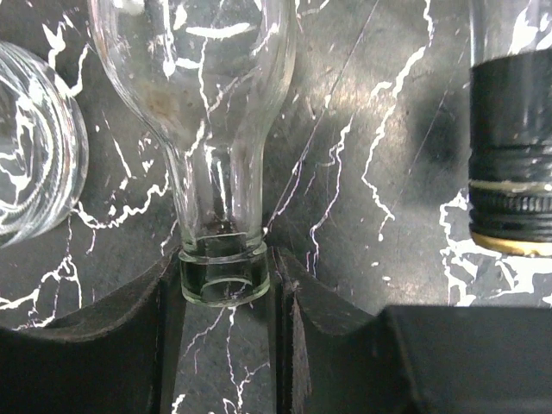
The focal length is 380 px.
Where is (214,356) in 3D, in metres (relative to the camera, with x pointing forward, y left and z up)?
(0.179, 0.030, -0.073)

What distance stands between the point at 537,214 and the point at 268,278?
0.084 meters

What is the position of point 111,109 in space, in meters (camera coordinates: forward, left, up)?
(0.165, 0.075, 0.044)

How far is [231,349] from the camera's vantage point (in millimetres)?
177

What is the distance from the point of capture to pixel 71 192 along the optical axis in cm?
16.8

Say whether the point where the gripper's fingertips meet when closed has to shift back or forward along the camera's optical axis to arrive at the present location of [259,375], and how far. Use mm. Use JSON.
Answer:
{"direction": "forward", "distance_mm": 29}

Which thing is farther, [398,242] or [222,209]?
[398,242]

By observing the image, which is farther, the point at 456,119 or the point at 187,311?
the point at 187,311

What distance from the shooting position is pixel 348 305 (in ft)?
0.291

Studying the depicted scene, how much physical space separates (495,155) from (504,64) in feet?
0.069

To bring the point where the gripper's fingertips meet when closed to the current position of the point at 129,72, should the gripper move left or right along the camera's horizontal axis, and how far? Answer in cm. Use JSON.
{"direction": "left", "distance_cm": 2.6}

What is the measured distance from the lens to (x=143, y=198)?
0.170 metres

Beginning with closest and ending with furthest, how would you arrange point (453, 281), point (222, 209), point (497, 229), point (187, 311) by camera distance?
1. point (497, 229)
2. point (222, 209)
3. point (453, 281)
4. point (187, 311)

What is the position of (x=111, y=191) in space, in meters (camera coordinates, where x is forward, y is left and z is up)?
(0.172, 0.078, 0.007)

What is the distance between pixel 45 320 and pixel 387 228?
0.182 meters

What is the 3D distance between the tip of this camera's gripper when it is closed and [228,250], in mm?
20

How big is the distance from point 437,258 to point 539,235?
6.4cm

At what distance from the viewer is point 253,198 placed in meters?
0.136

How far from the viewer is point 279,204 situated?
0.526 ft

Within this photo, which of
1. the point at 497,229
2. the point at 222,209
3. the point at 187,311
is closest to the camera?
the point at 497,229

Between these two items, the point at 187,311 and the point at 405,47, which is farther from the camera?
the point at 187,311

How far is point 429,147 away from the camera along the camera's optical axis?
0.483 ft

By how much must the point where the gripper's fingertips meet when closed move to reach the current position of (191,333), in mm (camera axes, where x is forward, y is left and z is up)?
(31, 23, -43)

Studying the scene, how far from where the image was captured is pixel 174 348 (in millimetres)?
114

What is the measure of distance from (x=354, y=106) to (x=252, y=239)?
0.215 feet

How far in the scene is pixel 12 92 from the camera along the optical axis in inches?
5.96

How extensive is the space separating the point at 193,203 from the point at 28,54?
0.356 ft
